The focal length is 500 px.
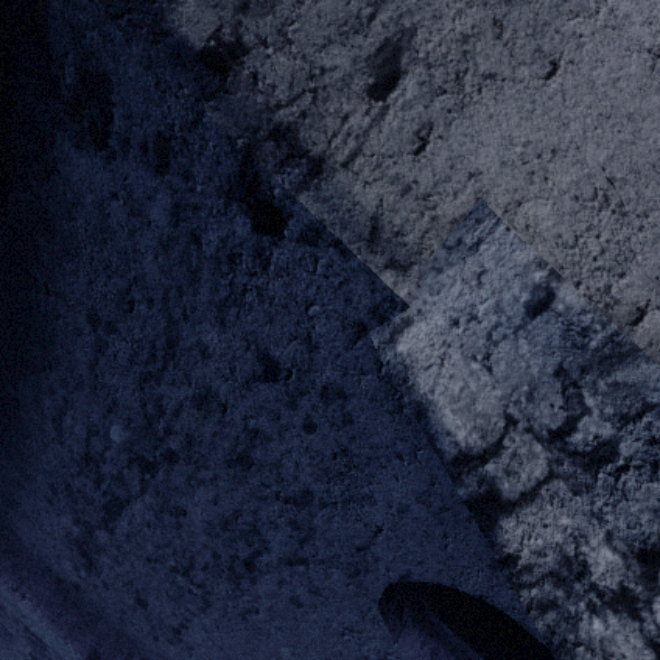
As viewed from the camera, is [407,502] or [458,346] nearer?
[458,346]

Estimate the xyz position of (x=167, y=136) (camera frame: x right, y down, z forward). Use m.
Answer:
(-0.63, -0.76, 2.21)

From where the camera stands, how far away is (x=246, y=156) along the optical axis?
205cm

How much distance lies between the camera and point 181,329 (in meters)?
2.69

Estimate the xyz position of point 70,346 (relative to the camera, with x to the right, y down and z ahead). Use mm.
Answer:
(-1576, 126, 3298)

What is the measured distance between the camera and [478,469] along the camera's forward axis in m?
1.47

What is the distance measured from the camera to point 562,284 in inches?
57.7

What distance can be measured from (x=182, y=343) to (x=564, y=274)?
1903 mm

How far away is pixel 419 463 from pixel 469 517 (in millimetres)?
366

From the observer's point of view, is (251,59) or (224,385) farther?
(224,385)

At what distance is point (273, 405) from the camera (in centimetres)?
260

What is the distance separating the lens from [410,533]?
98.2 inches

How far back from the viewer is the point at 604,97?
6.34 feet

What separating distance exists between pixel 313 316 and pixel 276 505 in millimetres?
1384

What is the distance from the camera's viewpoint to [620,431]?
1192 mm

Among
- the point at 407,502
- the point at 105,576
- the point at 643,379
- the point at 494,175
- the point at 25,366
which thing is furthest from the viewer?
the point at 105,576

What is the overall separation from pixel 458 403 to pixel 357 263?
2.30 ft

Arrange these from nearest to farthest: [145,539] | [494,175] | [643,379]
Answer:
[643,379]
[494,175]
[145,539]

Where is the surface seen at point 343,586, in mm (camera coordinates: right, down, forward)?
(87, 1638, 3018)

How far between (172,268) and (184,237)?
8.1 inches

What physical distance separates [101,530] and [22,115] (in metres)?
3.34

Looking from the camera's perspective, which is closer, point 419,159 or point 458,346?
point 458,346

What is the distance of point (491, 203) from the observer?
6.37ft
